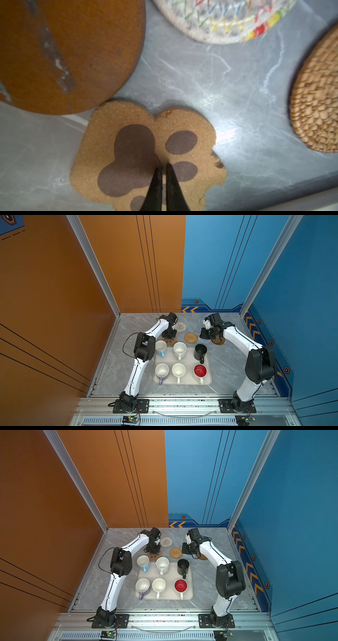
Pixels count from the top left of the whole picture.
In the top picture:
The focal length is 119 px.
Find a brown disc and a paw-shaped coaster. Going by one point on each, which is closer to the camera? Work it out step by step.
Brown disc: at (63, 51), depth ≈ 6.4 cm
Paw-shaped coaster: at (146, 155), depth ≈ 9.2 cm
Depths: 6.4 < 9.2
Closer to the camera: brown disc
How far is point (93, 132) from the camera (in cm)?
8.3
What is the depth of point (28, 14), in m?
0.06
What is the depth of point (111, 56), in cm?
6.7
